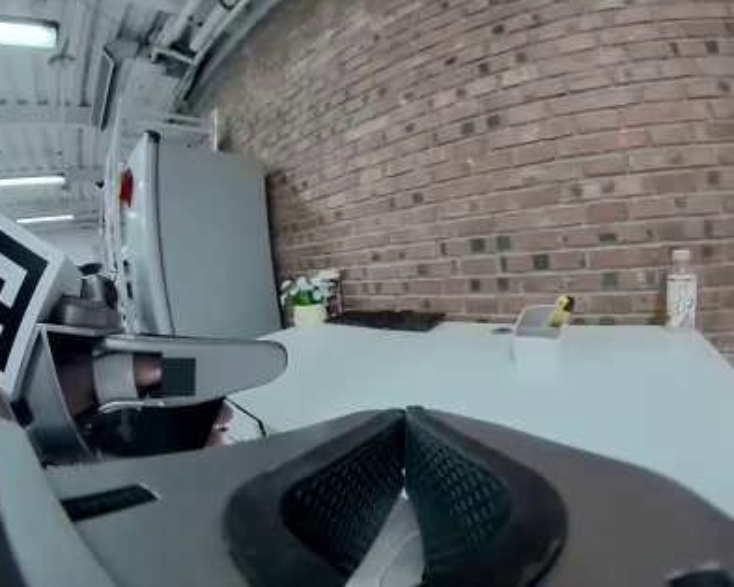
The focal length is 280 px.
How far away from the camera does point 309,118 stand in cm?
108.0

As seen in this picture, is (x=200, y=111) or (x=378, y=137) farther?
(x=200, y=111)

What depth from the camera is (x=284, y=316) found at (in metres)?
1.34

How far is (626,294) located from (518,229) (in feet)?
1.07

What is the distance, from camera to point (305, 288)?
3.214 feet

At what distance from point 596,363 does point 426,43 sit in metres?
1.01

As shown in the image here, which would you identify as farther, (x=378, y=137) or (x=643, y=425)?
(x=378, y=137)

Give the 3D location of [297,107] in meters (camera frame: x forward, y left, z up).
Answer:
(1.114, 0.331, 0.821)

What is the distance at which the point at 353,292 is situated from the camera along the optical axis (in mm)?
1084

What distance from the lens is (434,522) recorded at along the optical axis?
82mm

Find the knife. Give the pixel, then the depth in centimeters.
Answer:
(557, 311), 42.8 centimeters

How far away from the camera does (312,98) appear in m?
1.05

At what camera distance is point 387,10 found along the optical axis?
0.75 meters

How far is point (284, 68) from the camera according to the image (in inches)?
44.78

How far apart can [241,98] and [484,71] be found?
1.45 meters

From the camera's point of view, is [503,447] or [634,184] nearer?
[503,447]

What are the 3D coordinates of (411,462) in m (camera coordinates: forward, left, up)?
(0.099, -0.016, -0.065)

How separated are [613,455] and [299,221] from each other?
1.25 m
